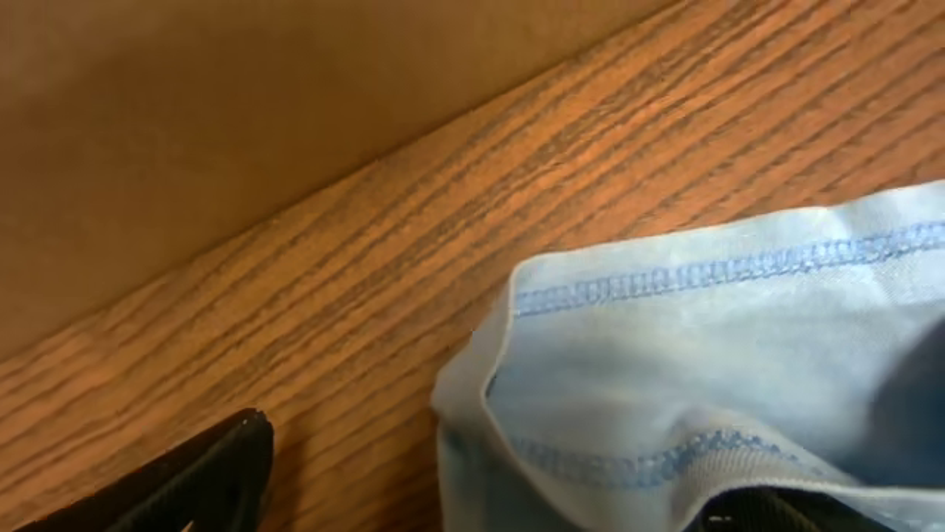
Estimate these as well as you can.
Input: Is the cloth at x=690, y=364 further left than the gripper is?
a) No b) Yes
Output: a) No
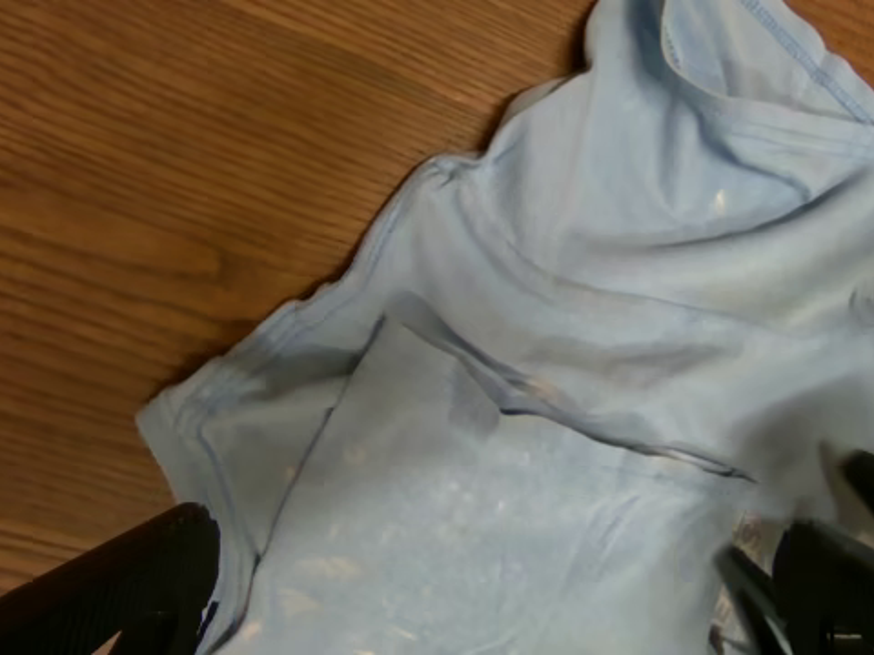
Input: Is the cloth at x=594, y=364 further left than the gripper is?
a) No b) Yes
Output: a) No
